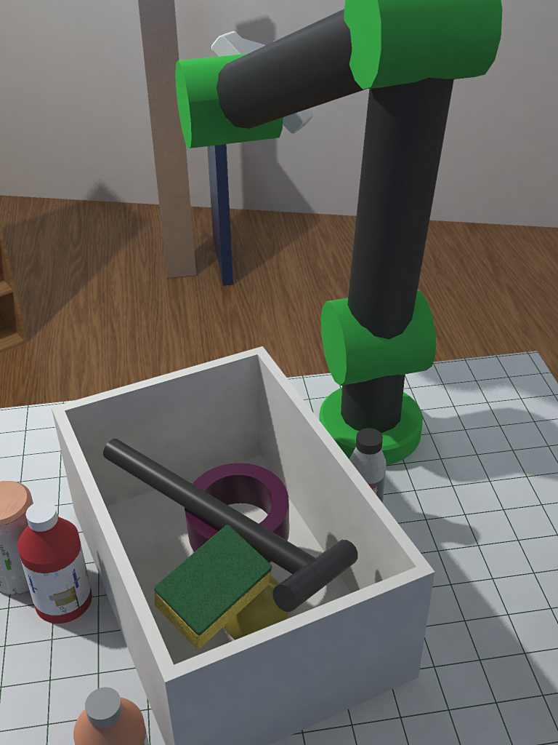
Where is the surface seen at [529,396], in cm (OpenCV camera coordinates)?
(35.6, 3.5, 126.0)

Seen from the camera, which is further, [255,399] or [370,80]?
[255,399]

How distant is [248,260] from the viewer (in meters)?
3.359

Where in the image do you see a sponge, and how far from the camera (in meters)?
(212, 586), 0.829 meters

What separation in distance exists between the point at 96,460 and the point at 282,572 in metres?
0.255

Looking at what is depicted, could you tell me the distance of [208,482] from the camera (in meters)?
0.961

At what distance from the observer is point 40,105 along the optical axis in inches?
138.28

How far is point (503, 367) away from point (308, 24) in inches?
88.56

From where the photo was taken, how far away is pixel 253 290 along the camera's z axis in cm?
319.8

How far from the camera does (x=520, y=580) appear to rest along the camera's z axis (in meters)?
1.008

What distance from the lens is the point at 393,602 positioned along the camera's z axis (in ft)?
2.645

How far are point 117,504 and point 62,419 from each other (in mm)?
173

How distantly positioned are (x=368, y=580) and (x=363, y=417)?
10.31 inches

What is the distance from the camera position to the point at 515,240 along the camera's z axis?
345.9cm

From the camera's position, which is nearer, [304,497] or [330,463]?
[330,463]

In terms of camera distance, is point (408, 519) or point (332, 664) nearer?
point (332, 664)

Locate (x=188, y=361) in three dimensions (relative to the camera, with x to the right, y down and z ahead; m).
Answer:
(-0.294, -0.037, 2.877)

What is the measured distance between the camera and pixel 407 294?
101.2 centimetres
